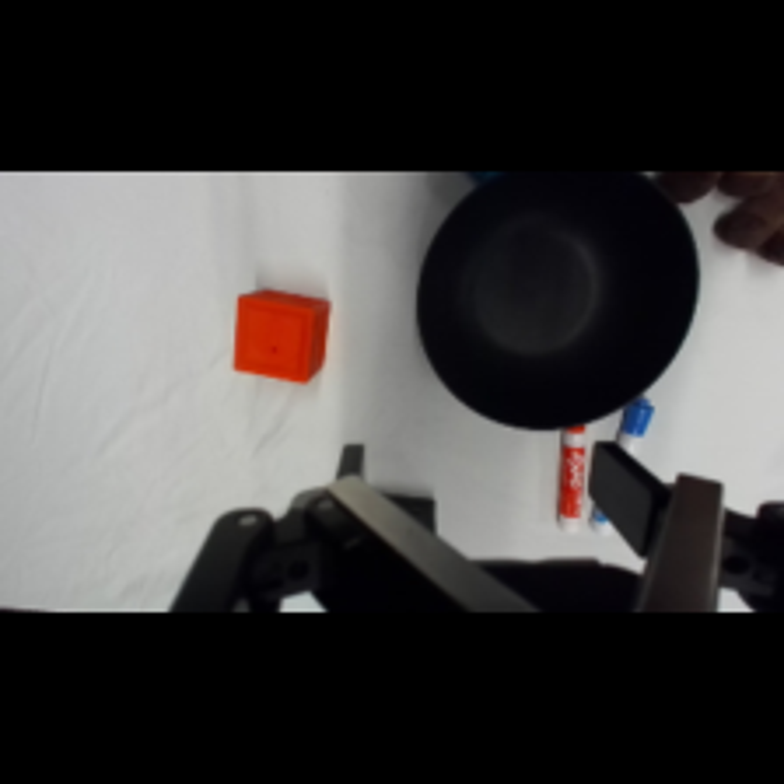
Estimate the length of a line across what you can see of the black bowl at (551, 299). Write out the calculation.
Real size ≈ 17.5 cm
Edges: (421, 301), (694, 301)
Apparent size = 694 − 421 = 273 px
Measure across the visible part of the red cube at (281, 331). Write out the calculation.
Real size ≈ 5.8 cm
Edges: (276, 376), (286, 296)
Apparent size = √((286 − 276)² + (376 − 296)²) = 81 px
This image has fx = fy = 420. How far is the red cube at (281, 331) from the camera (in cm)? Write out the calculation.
Distance = focal length × real size / apparent size = 420 × 5.8 / 81 = 30.1 cm
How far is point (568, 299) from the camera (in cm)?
32.5
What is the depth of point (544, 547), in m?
0.39
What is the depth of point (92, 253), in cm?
34.3
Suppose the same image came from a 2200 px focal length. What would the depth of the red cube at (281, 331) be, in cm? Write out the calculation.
Distance = focal length × real size / apparent size = 2200 × 5.8 / 81 = 157.5 cm
